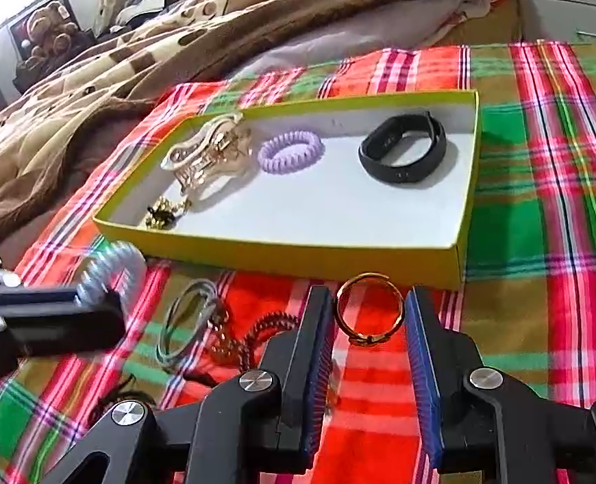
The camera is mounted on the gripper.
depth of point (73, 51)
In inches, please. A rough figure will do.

74 in.

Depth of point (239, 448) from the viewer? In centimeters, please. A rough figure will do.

7 cm.

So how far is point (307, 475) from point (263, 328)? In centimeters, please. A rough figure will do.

9 cm.

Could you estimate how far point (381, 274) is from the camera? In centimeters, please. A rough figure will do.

21 cm.

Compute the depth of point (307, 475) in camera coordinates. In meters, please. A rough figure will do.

0.16 m.

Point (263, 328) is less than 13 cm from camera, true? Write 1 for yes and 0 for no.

0

